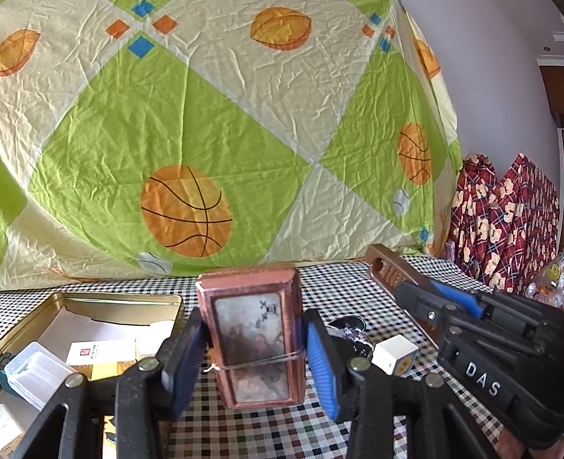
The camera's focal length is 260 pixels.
Prompt: What's the camera depth reading for the copper-coloured box at (253, 320)? Give it in centimetres.
Response: 10.0 centimetres

Prompt: Which is closest to the camera between the white carton at (101, 352) and the gold tin at (63, 299)?
Response: The white carton

Prompt: what depth is the point at (391, 313) at
Give it in centimetres.
Response: 35.1 centimetres

Prompt: How far apart are the white carton at (101, 352) and the copper-coloured box at (253, 320) in real space, point to point? Give it in centimetres.
Response: 19.6 centimetres

